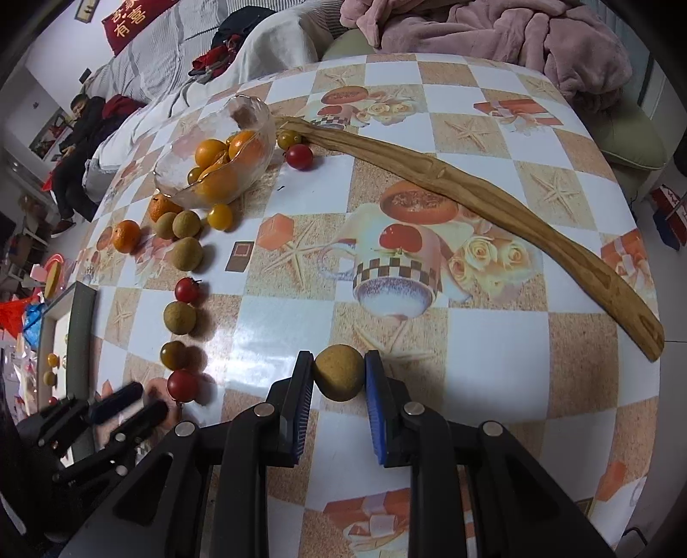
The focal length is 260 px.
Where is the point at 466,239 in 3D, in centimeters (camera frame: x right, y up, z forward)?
(8.0, 3.3, 14.7)

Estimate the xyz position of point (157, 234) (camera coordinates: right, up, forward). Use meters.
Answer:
(-0.170, 0.056, 0.204)

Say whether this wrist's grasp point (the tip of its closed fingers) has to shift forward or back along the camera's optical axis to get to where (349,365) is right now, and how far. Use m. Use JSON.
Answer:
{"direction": "back", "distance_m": 0.020}

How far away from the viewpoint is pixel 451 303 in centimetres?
13.7

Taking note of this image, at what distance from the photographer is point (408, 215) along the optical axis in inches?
6.41

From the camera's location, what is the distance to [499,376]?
0.385 feet

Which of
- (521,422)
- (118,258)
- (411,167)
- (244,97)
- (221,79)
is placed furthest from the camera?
(221,79)

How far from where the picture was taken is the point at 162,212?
0.681 feet

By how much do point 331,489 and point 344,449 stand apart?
2.7 centimetres

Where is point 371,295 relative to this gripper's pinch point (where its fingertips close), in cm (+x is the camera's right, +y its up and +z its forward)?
(1.8, 3.5, 2.1)

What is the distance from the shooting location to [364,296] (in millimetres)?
151

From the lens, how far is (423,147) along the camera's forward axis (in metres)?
0.18

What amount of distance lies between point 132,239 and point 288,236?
0.20 metres

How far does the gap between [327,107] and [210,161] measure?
0.437 ft

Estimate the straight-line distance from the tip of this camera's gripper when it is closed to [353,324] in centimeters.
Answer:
2.7

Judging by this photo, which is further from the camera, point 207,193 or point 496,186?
point 207,193

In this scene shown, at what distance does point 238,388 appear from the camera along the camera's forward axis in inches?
5.93

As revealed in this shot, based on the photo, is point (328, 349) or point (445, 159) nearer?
point (328, 349)

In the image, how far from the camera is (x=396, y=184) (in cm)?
17.3

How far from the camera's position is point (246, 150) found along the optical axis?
16.2cm

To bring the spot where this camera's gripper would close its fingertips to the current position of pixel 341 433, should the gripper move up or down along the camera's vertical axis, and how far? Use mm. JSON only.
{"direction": "down", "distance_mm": 39}

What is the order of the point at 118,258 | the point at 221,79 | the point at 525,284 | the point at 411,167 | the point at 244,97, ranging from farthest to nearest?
the point at 221,79, the point at 118,258, the point at 244,97, the point at 411,167, the point at 525,284

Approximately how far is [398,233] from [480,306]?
67 mm

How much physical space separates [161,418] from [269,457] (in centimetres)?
12.9

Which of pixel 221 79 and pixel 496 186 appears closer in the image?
pixel 496 186

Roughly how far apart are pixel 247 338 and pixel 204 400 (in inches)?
2.23

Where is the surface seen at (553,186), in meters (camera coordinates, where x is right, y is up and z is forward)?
(0.168, 0.082, 0.141)
